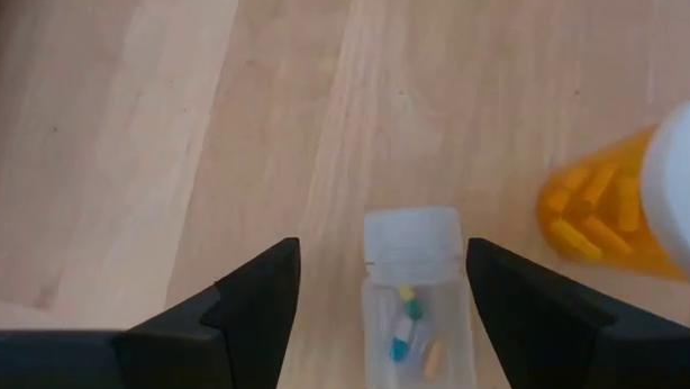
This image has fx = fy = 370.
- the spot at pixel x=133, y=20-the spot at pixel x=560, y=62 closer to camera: spot at pixel x=560, y=62
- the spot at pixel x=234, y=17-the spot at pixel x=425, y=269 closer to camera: spot at pixel x=425, y=269
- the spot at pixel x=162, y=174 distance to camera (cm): 14.4
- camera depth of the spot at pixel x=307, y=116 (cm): 14.1
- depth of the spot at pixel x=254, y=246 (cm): 13.7
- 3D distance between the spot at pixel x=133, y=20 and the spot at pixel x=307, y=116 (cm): 8.9
